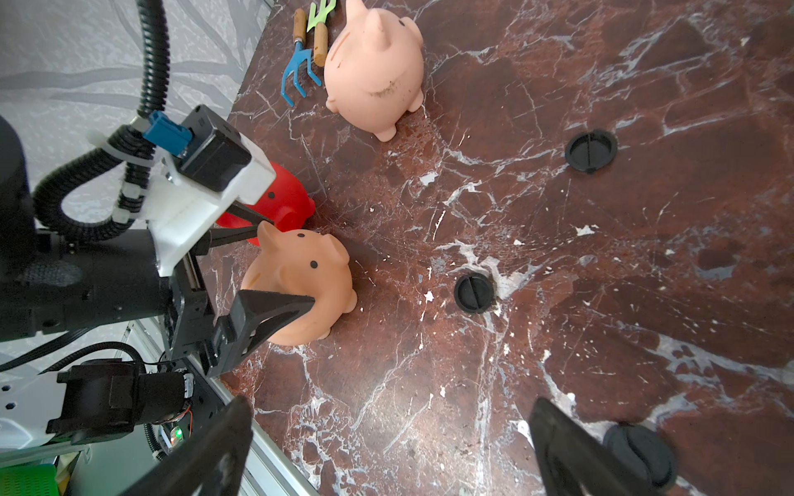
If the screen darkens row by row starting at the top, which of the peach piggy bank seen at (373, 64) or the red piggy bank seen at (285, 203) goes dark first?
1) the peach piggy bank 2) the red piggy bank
1
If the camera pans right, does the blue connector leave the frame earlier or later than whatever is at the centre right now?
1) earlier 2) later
1
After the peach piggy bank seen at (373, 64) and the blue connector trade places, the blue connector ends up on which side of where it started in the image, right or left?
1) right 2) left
1
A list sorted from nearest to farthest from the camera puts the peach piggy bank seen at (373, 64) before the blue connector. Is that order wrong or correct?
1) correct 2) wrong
2
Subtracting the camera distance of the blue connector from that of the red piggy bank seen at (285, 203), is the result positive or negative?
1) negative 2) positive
2
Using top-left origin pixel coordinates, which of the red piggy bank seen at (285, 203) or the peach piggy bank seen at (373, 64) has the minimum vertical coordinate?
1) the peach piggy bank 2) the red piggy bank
1
